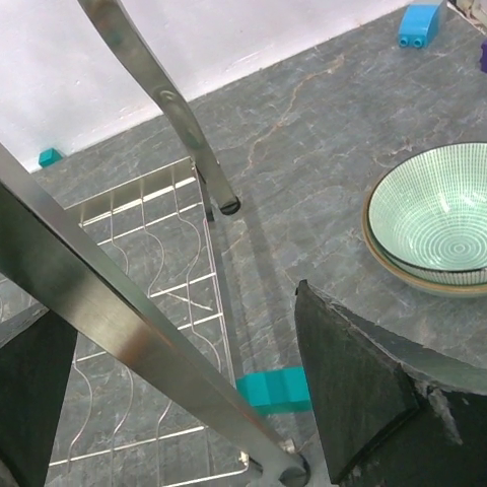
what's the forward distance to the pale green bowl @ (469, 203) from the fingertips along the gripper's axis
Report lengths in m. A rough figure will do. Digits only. 0.15
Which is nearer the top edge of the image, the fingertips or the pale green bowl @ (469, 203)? the pale green bowl @ (469, 203)
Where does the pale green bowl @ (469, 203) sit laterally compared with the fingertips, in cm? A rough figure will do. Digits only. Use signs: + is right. 21
